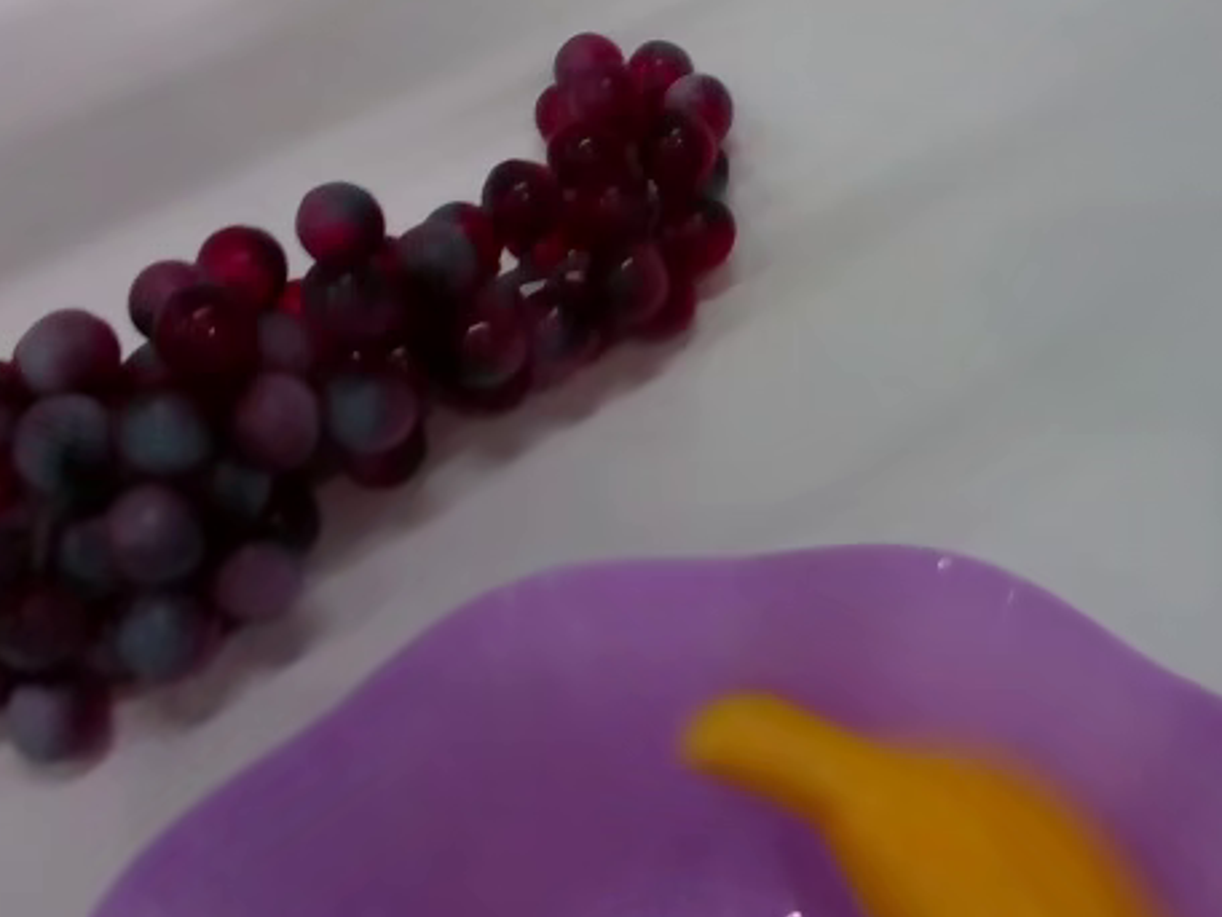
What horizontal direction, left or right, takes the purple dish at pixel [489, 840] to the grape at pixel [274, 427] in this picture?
left

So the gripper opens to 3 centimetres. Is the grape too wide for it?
No

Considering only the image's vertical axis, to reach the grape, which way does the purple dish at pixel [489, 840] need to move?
up

